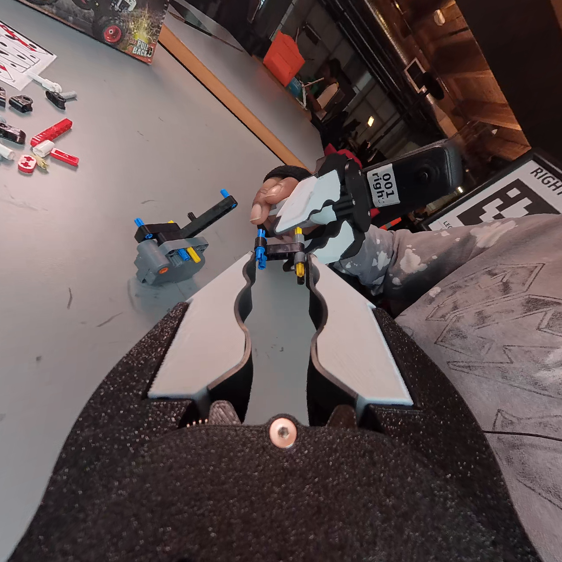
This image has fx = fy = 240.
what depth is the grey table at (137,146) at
Close to 27 cm.
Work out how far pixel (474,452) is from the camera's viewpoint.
Depth: 5 cm.
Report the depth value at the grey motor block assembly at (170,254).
That's 17 cm.
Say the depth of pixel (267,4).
345 cm.
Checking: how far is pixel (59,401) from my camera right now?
It's 12 cm away.
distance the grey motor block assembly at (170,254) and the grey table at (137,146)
They're about 19 cm apart.
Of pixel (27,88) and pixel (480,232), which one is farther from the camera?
pixel (480,232)
